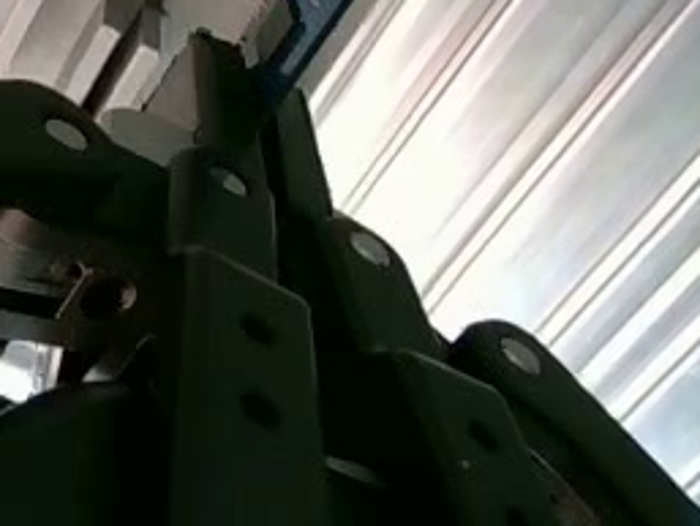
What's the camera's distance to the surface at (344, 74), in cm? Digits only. 28.2
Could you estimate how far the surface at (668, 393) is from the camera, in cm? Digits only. 36.1
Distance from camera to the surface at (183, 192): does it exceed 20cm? no
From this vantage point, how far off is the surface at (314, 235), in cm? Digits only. 13.3
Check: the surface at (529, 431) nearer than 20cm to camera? yes
